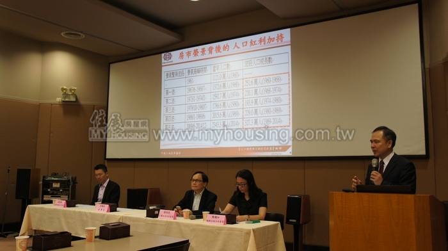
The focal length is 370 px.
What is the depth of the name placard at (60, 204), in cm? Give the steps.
Edges: (53, 202), (66, 204)
True size across the view ≈ 18.3 cm
Apparent size = √((66 - 53)² + (204 - 202)²) = 13 px
Distance from the camera = focal length × true size / apparent size = 370 × 18.3 / 13 = 520.8 cm
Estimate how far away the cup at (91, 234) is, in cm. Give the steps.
Edges: (90, 227), (90, 242)
True size across the view ≈ 11.2 cm
Apparent size = 242 - 227 = 15 px
Distance from the camera = focal length × true size / apparent size = 370 × 11.2 / 15 = 276.3 cm
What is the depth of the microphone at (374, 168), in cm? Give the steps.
Edges: (374, 158), (373, 184)
True size across the view ≈ 21.2 cm
Apparent size = √((374 - 373)² + (184 - 158)²) = 26 px
Distance from the camera = focal length × true size / apparent size = 370 × 21.2 / 26 = 301.7 cm
